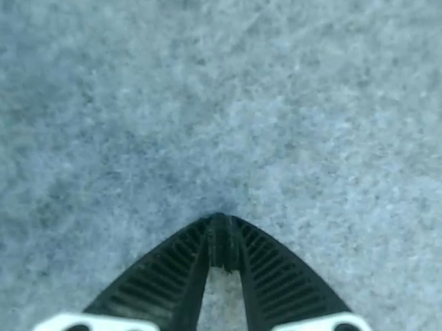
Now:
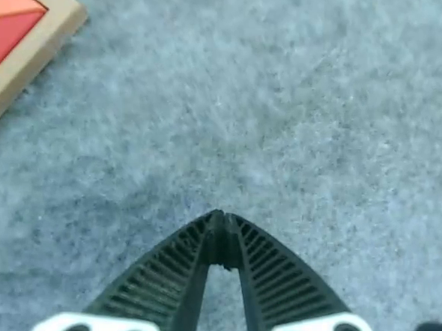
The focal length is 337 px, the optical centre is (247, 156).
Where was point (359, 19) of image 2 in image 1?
out of view
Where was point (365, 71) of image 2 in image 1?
[318, 21]
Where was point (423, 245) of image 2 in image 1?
[384, 235]
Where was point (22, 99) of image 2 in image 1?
out of view
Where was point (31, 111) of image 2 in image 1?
out of view
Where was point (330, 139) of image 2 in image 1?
[275, 123]
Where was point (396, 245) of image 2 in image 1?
[354, 238]
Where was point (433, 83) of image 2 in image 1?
[411, 31]
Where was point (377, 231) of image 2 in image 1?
[333, 225]
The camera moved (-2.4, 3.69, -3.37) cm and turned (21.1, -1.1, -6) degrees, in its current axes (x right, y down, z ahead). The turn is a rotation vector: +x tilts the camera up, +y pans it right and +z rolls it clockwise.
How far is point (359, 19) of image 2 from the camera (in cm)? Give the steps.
In image 1: out of view, so can't triangulate
Depth ≈ 14.6 cm
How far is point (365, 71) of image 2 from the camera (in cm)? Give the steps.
In image 1: (318, 21)
Lens distortion: small
Corrected for the turn = (318, 21) rotated by (-21.1, 1.1, 6) degrees = (326, 159)
Shift in y = 159 − 71 = 88 px
Pixels from centre = 159 − 156 = 3 px
Depth = (focal length × move down − pixels from centre × move ahead) ÷ shift = (337 × 3.69 − 3 × (-3.37)) ÷ 88 = (1243.53 − (-10.11)) ÷ 88 = 1253.64 ÷ 88 = 14.2 cm
